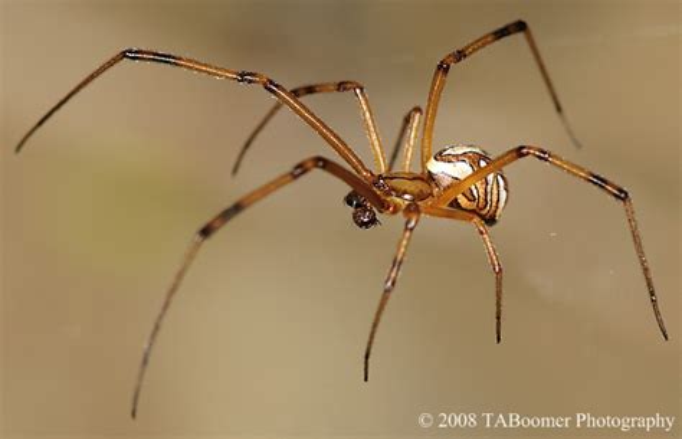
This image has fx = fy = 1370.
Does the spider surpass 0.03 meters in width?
no
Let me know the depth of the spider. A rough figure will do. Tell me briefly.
Approximately 0.05 meters.
